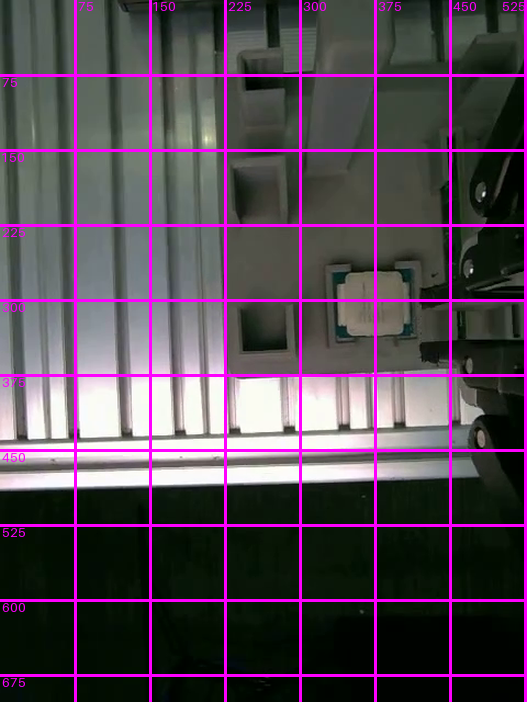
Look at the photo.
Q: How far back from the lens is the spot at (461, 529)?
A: 1144 millimetres
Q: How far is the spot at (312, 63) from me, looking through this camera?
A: 314 millimetres
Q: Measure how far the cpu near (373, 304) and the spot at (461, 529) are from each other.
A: 1082 millimetres
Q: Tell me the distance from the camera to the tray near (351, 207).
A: 308 millimetres
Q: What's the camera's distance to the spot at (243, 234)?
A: 310 millimetres
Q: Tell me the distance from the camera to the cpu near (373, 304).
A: 292 millimetres
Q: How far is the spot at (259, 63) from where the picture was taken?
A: 276 millimetres
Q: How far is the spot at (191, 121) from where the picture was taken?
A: 317 millimetres
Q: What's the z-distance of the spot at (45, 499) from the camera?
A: 1168 millimetres
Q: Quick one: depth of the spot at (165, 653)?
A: 1159 millimetres
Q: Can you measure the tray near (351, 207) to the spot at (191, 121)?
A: 134 millimetres
